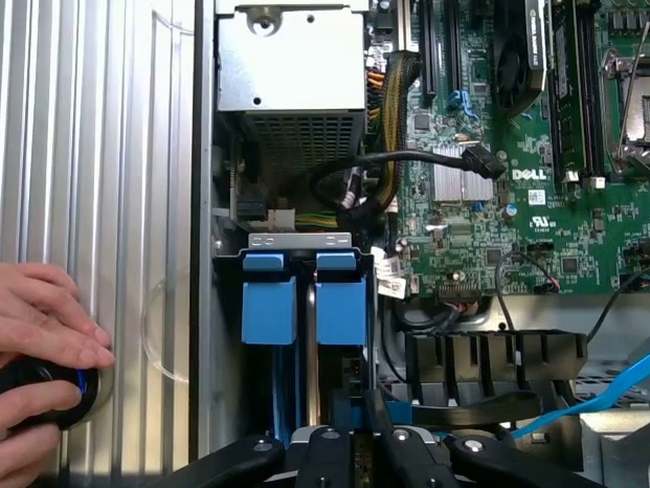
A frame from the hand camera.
**Question:** Distance from camera to the round black knob near (71,415) minus distance to the point at (372,357): what is it?
**Answer:** 113 millimetres

**Question:** Distance from camera to the motherboard near (537,202) minus distance to the point at (335,148): what is it?
**Answer:** 97 millimetres

**Question:** Distance from camera to the point at (164,75) minus distance to the point at (358,126): what is it?
**Answer:** 165 millimetres

**Question:** Distance from camera to the point at (47,320) minus distance to the point at (563,392): what is it?
**Answer:** 53 millimetres

**Question:** Estimate how far from the lens the ribbed aluminium table near (96,149) is.
**Answer:** 351 millimetres

